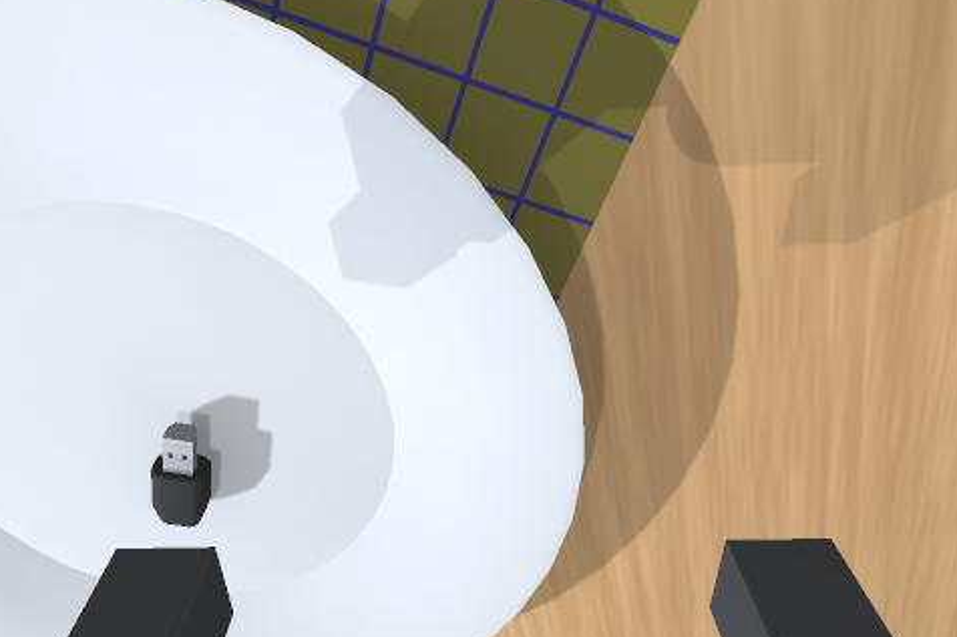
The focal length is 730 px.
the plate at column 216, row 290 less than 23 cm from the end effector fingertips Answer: yes
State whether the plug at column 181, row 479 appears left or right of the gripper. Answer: Left for the plug at column 181, row 479.
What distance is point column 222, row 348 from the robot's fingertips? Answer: Looks like 10.4 cm.
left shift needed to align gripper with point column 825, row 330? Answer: no
